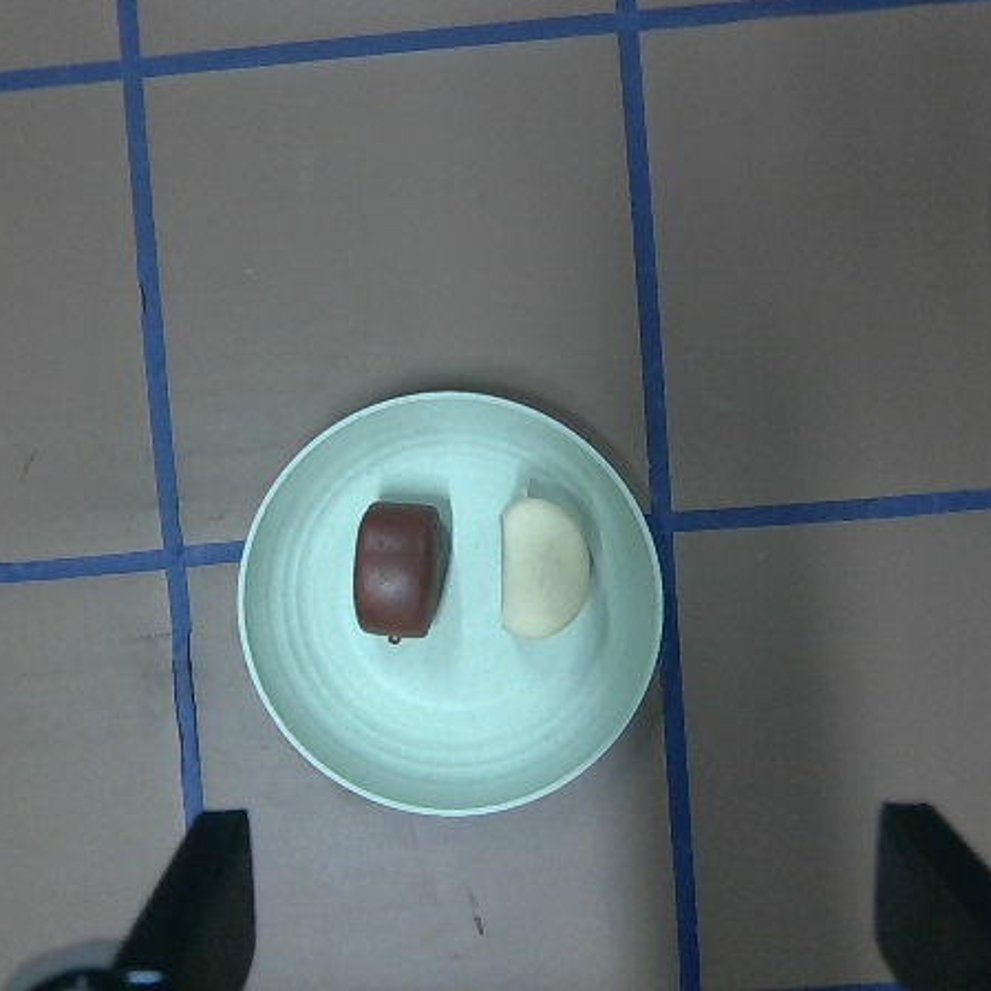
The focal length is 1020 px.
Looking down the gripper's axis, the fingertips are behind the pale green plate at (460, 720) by 13 inches.
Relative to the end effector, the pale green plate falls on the left.
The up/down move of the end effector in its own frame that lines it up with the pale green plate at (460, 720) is 4 inches down.
